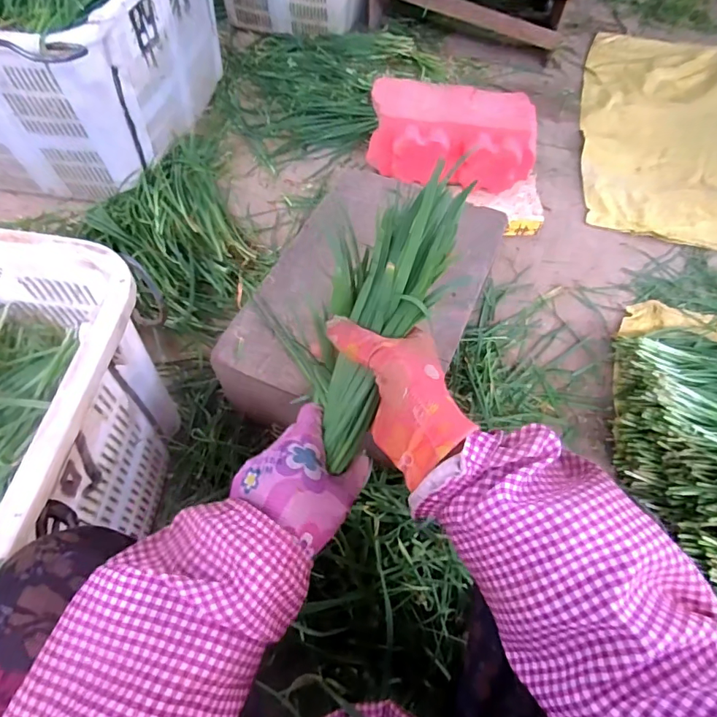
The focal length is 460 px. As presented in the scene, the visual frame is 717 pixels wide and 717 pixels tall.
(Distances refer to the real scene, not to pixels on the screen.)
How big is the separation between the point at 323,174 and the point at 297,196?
0.305 feet

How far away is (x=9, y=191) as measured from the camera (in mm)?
1031

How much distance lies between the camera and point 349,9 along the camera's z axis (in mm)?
1345

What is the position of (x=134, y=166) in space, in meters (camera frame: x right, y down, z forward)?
(-0.462, -0.395, 0.949)

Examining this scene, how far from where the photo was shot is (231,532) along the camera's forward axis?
0.963 ft

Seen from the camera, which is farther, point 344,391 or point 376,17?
point 376,17

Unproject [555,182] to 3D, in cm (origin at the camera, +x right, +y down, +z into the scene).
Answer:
(49.0, -43.7, 114.4)

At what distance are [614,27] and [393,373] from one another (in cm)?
182.4

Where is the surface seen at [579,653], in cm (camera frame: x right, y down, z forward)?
(12.4, 16.5, 25.7)

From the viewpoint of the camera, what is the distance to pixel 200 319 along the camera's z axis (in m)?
0.853

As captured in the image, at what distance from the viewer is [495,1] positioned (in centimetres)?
153.6

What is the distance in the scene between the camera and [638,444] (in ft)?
2.373

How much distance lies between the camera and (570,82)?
1.329 m

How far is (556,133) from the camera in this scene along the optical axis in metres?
1.211

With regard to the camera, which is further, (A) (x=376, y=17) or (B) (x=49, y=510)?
(A) (x=376, y=17)

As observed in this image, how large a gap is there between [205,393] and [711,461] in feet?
2.506

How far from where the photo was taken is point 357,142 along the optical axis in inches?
44.86

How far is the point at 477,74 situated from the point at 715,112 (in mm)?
663

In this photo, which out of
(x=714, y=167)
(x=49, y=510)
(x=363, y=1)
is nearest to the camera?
(x=49, y=510)

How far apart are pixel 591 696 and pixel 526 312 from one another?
754 mm

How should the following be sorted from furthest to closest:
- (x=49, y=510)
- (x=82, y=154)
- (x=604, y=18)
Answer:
(x=604, y=18) → (x=82, y=154) → (x=49, y=510)

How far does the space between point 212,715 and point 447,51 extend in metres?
1.677

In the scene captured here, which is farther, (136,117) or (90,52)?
(136,117)
